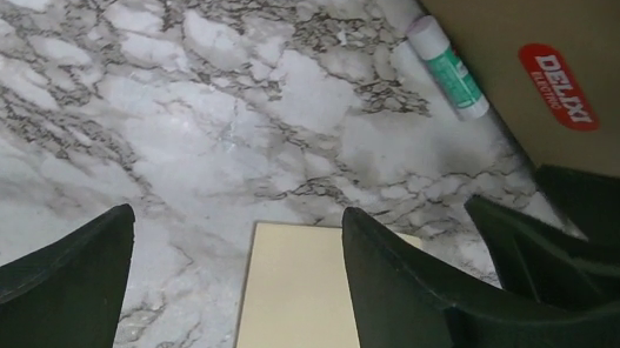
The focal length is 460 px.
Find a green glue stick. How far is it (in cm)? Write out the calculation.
Location: (427, 39)
Opposite edges: (434, 78), (461, 60)
Span in pixels = sqrt((461 - 434)**2 + (78 - 60)**2) = 32 px
Actual span ~ 2.0 cm
Depth = focal length * actual span / span in pixels = 460 * 2.0 / 32 = 28.8 cm
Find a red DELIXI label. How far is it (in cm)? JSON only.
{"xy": [545, 65], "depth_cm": 27.3}
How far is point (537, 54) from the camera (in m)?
0.270
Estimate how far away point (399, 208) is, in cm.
31.8
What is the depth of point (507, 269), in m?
0.254
